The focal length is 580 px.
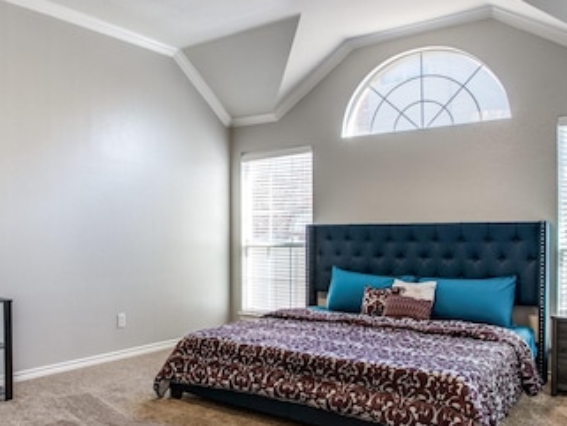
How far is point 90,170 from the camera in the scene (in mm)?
4572

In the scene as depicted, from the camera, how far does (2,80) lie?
3945 mm

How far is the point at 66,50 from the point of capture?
442 cm

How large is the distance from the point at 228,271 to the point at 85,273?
1.93 metres

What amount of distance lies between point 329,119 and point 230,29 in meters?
1.25

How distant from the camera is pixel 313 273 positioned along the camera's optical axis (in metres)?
5.43

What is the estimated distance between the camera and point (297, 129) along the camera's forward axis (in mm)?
5758

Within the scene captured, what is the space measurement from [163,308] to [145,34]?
2.45 meters

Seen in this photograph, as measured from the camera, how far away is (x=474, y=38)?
4.96 m

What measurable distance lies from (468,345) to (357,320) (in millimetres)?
827

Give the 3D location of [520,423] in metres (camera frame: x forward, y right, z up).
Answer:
(3.59, 1.34, -1.22)

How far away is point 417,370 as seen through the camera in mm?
3023

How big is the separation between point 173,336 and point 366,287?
1.87 m

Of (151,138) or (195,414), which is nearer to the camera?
(195,414)

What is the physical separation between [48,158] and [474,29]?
347 cm

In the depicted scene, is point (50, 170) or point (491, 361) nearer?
point (491, 361)

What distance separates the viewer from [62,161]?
4.35 m

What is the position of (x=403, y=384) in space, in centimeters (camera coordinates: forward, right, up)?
(300, 58, -86)

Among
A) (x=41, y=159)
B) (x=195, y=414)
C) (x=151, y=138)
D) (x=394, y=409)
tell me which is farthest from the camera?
(x=151, y=138)

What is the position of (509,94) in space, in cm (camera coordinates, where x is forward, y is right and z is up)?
(484, 167, 88)

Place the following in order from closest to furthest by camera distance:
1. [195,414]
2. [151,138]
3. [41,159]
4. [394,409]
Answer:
[394,409] < [195,414] < [41,159] < [151,138]

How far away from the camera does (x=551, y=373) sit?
4.23 metres

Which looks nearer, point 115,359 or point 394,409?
point 394,409
